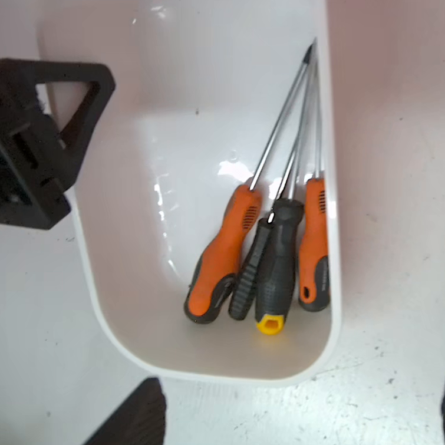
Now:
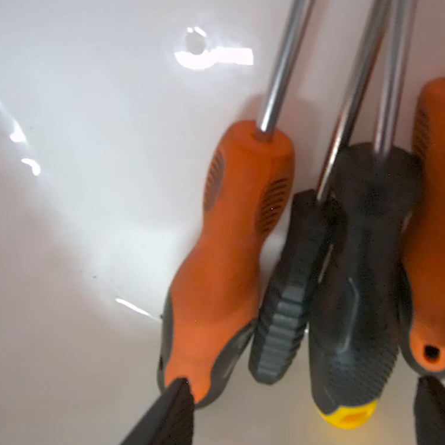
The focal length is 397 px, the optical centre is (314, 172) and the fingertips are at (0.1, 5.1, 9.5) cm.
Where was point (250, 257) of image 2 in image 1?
[238, 239]
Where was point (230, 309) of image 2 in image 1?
[226, 262]
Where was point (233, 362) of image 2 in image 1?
[222, 298]
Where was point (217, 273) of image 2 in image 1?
[225, 244]
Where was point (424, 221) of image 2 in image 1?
[305, 231]
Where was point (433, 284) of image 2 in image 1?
[307, 257]
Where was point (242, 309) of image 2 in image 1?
[231, 264]
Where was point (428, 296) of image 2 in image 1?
[305, 262]
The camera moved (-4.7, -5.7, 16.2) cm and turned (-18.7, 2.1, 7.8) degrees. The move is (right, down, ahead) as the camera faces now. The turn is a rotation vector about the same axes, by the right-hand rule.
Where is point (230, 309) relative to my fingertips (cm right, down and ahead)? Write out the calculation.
Same point in image 1: (226, 262)
Lens distortion: small
With the camera's turn undone = (226, 262) rotated by (18.7, -2.1, -7.8) degrees = (217, 143)
Shift in y = 143 − 309 = -166 px
Pixels from centre = 143 − 172 = -29 px
Depth = (focal length × move down − pixels from centre × move ahead) / shift = (397 × (-5.7) − (-29) × 16.2) / (-166) = (-2262.9 − (-469.8)) / (-166) = -1793.1 / (-166) = 10.8 cm
Right of the camera ≈ -2.3 cm
Down from the camera ≈ 3.5 cm
Offset = (right, down, depth) − fingertips = (-2.3, 3.5, 10.8) − (0.1, 5.1, 9.5) = (-2.4, -1.6, 1.3) cm
Would the fingertips close on that exact spot? no
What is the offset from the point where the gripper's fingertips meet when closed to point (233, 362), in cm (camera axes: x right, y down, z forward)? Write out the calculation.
Same point in image 1: (222, 298)
Lens distortion: small
With the camera's turn undone = (222, 298) rotated by (18.7, -2.1, -7.8) degrees = (220, 177)
Shift in y = 177 − 362 = -185 px
Pixels from centre = 177 − 172 = 5 px
Depth = (focal length × move down − pixels from centre × move ahead) / shift = (397 × (-5.7) − 5 × 16.2) / (-185) = (-2262.9 − 81) / (-185) = -2343.9 / (-185) = 12.7 cm
Right of the camera ≈ -2.5 cm
Down from the camera ≈ 5.6 cm
Offset = (right, down, depth) − fingertips = (-2.5, 5.6, 12.7) − (0.1, 5.1, 9.5) = (-2.6, 0.5, 3.2) cm
Would the fingertips close on that exact spot? no
